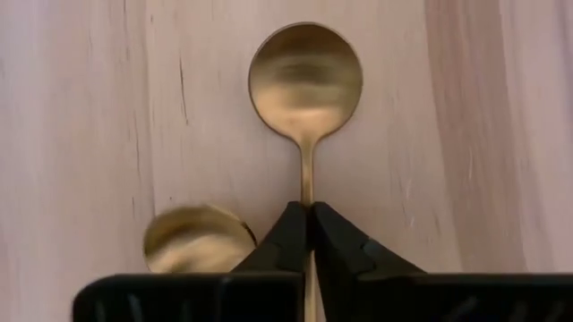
The spot at (x=191, y=205) appears at a camera distance of 10.5 cm.
Taking depth into account, the spot at (x=64, y=60) and the spot at (x=505, y=223) are 17.3 cm apart.
The estimated depth of the spot at (x=291, y=246) from the camera is 6.9 cm.
The distance between the lens and the spot at (x=556, y=95) is 10.1 cm.
In this image, the depth of the spot at (x=505, y=223) is roughly 10.1 cm.
Along the camera's viewing axis, the spot at (x=64, y=60) is 10.8 cm out.
